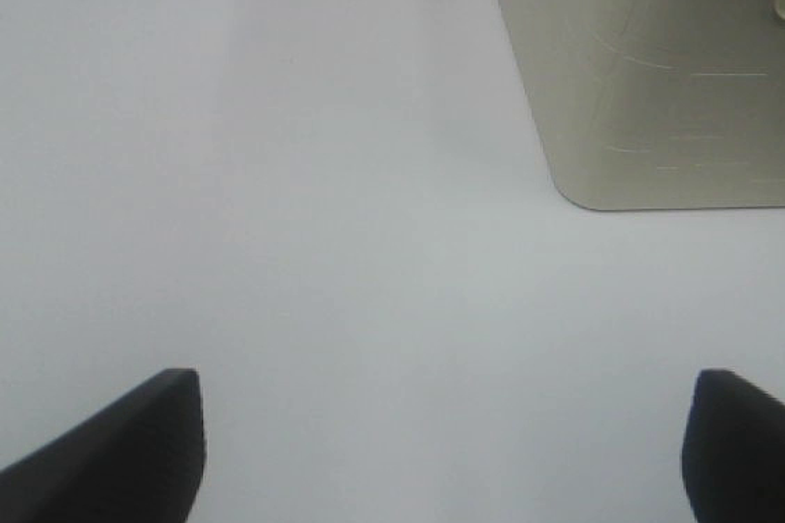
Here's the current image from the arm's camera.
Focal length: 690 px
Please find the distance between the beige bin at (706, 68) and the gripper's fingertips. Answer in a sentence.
The beige bin at (706, 68) lies roughly 317 mm from the fingertips.
